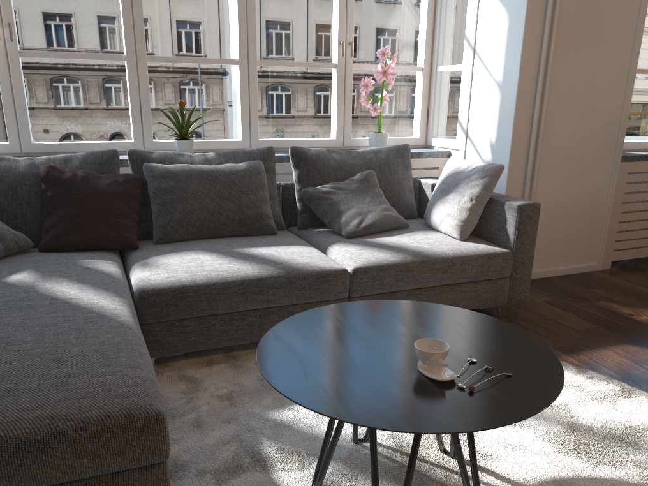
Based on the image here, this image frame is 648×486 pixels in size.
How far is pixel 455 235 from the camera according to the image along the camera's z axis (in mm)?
3082

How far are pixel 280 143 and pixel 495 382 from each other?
2.83 m

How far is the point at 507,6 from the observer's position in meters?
3.49

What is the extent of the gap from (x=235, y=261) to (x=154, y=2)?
186 ft

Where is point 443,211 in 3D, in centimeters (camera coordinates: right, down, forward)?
(67, -17, 317)

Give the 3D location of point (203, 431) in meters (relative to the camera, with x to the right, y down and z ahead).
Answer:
(-0.43, 0.68, 1.98)

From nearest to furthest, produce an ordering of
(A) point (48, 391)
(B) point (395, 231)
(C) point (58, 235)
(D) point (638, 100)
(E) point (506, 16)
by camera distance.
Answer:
(A) point (48, 391), (C) point (58, 235), (B) point (395, 231), (E) point (506, 16), (D) point (638, 100)

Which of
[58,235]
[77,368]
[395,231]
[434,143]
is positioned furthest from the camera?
[434,143]

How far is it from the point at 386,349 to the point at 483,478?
0.57 metres

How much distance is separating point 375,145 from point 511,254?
141cm

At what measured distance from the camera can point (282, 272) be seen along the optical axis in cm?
253

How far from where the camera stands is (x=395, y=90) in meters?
51.4

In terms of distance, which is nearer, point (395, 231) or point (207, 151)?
point (395, 231)

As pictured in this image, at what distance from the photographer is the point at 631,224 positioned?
13.4ft

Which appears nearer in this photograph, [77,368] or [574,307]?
[77,368]

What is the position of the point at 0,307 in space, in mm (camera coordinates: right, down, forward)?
(-1131, 225, 1965)

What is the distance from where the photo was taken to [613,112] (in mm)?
3785

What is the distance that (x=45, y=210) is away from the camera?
275cm

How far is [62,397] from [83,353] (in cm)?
24

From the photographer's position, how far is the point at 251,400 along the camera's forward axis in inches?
86.4

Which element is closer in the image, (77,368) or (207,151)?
(77,368)

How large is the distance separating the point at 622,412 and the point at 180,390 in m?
1.75

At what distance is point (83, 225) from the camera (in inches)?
107
